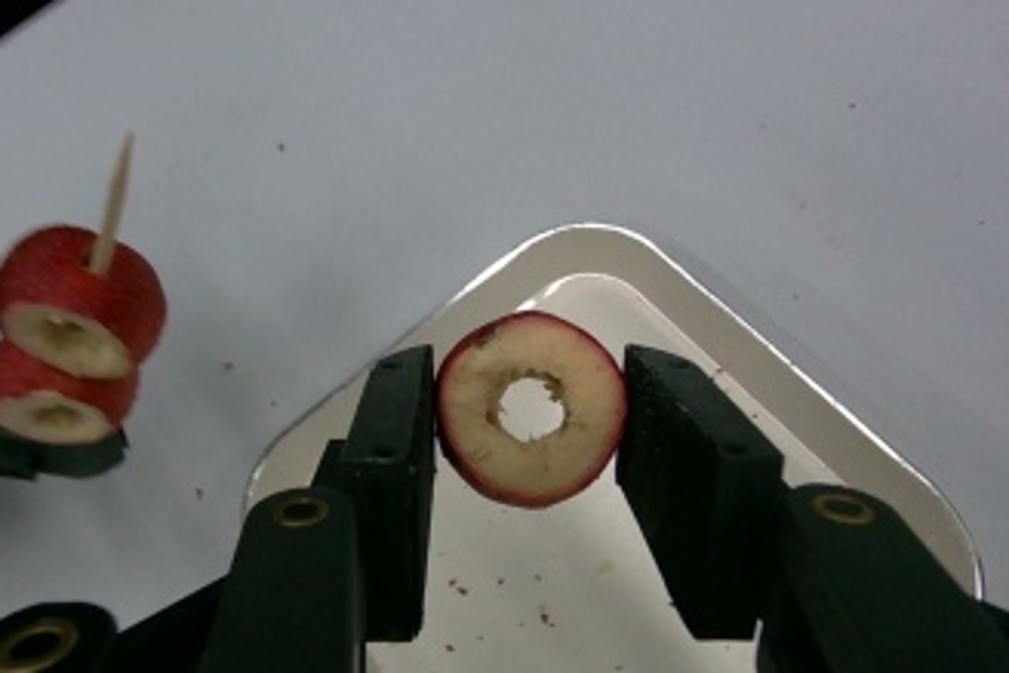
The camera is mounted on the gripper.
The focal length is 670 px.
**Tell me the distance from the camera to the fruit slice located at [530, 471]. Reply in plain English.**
In this image, the depth of the fruit slice located at [530, 471] is roughly 3.2in.

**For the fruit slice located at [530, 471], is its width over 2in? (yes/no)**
no

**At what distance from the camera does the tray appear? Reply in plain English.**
In this image, the depth of the tray is roughly 6.9in.

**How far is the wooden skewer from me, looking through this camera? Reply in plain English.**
The wooden skewer has a depth from the camera of 5.1in.

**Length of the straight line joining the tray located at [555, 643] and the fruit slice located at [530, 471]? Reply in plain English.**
The tray located at [555, 643] and the fruit slice located at [530, 471] sit about 4.5in from each other.

